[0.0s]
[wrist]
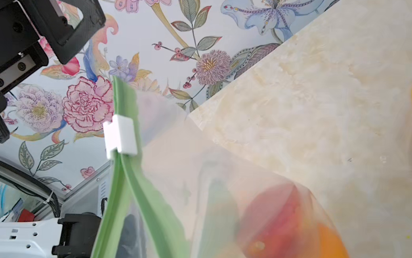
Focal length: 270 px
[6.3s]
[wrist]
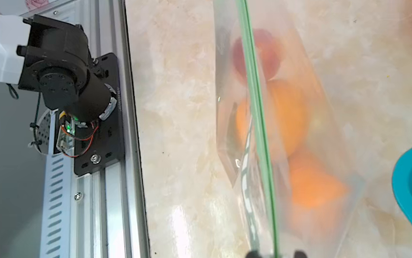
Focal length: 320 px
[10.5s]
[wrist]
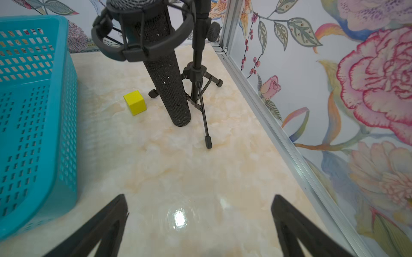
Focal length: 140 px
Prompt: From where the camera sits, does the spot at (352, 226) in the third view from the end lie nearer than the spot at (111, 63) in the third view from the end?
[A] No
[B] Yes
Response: [B] Yes

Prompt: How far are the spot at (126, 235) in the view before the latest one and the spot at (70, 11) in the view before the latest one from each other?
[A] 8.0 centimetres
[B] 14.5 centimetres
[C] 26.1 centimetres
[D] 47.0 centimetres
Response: [D] 47.0 centimetres

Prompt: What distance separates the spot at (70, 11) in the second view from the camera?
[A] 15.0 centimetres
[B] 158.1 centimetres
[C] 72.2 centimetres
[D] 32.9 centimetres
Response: [C] 72.2 centimetres

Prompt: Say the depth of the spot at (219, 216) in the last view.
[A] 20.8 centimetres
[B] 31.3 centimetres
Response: [A] 20.8 centimetres

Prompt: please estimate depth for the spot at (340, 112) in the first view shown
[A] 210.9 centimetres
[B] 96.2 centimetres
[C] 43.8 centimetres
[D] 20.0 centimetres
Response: [C] 43.8 centimetres

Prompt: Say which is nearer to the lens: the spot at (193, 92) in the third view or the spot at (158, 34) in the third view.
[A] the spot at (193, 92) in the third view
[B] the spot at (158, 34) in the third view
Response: [B] the spot at (158, 34) in the third view

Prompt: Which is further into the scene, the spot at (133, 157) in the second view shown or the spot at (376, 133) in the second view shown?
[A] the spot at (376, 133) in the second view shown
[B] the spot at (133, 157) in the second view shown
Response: [B] the spot at (133, 157) in the second view shown

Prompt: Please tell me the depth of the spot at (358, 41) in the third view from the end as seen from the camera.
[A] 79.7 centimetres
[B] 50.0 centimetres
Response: [B] 50.0 centimetres

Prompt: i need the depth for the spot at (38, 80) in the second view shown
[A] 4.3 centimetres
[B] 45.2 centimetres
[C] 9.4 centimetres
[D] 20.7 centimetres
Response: [B] 45.2 centimetres

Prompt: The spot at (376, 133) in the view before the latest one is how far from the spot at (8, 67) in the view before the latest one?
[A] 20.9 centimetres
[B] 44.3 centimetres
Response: [B] 44.3 centimetres

